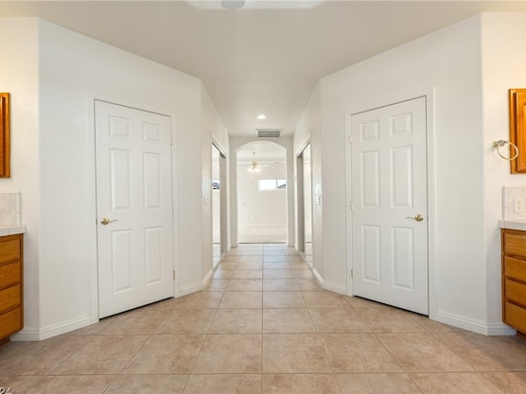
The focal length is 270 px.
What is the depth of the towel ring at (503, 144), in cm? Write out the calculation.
Endpoints: (492, 142), (517, 157)
Physical size ~ 23.7 cm
Apparent size = sqrt((517 - 492)**2 + (157 - 142)**2) = 29 px
Depth = focal length * physical size / apparent size = 270 * 23.7 / 29 = 220.7 cm
